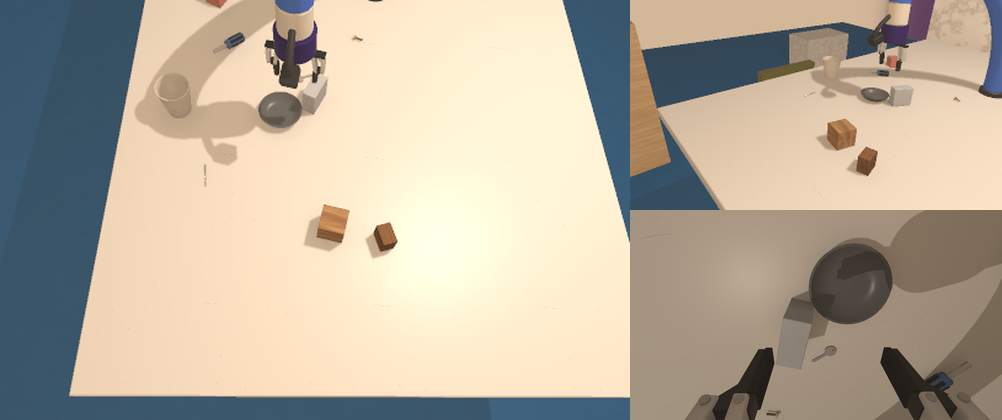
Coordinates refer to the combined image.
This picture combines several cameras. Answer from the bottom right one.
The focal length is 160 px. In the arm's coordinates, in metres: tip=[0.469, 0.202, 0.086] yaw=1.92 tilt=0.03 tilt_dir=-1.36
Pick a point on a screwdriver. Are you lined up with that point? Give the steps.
Screwdriver: at (945, 379)
Spot straight below the gripper: (823, 296)
Offset right in the picture ≈ 0.205 m
Offset up in the picture ≈ -0.138 m
Picture right, in the arm's axes = (cos(yaw), sin(yaw)) = (cos(1.92), sin(1.92)) = (-0.342, 0.940)
Picture up, in the arm's axes = (-sin(yaw), cos(yaw)) = (-0.940, -0.342)
Move = offset right × picture right + offset up × picture up = 0.205 × (-0.342, 0.940) + (-0.138) × (-0.940, -0.342) = (0.060, 0.240) m
Goal = tip + move = (0.469, 0.202) + (0.060, 0.240) = (0.529, 0.442) m
Distance to move = √(0.060² + 0.240²) = 0.247 m
Lined up (within 0.02 m)? 0.247 ≥ 0.02, so no
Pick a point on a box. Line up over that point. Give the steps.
Box: at (795, 334)
Spot straight below the gripper: (823, 296)
Offset right in the picture ≈ -0.033 m
Offset up in the picture ≈ -0.025 m
Picture right, in the arm's axes = (cos(yaw), sin(yaw)) = (cos(1.92), sin(1.92)) = (-0.342, 0.940)
Picture up, in the arm's axes = (-sin(yaw), cos(yaw)) = (-0.940, -0.342)
Move = offset right × picture right + offset up × picture up = -0.033 × (-0.342, 0.940) + (-0.025) × (-0.940, -0.342) = (0.035, -0.022) m
Goal = tip + move = (0.469, 0.202) + (0.035, -0.022) = (0.504, 0.180) m
Distance to move = √(0.035² + (-0.022)²) = 0.041 m
Lined up before the move (within 0.02 m)? 0.041 ≥ 0.02, so no
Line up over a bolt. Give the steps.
Bolt: at (773, 414)
Spot straight below the gripper: (823, 296)
Offset right in the picture ≈ -0.098 m
Offset up in the picture ≈ -0.261 m
Picture right, in the arm's axes = (cos(yaw), sin(yaw)) = (cos(1.92), sin(1.92)) = (-0.342, 0.940)
Picture up, in the arm's axes = (-sin(yaw), cos(yaw)) = (-0.940, -0.342)
Move = offset right × picture right + offset up × picture up = -0.098 × (-0.342, 0.940) + (-0.261) × (-0.940, -0.342) = (0.279, -0.003) m
Goal = tip + move = (0.469, 0.202) + (0.279, -0.003) = (0.748, 0.199) m
Distance to move = √(0.279² + (-0.003)²) = 0.279 m
Lined up before the move (within 0.02 m)? 0.279 ≥ 0.02, so no
